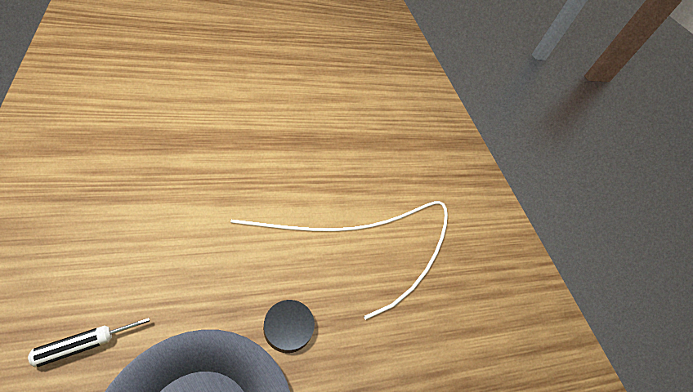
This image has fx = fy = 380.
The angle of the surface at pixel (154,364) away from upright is 79°.
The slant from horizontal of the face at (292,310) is 0°.
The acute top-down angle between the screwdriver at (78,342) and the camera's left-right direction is 26°.
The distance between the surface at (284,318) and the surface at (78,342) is 19.7 centimetres.
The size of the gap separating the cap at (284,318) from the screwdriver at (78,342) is 11.6 centimetres.
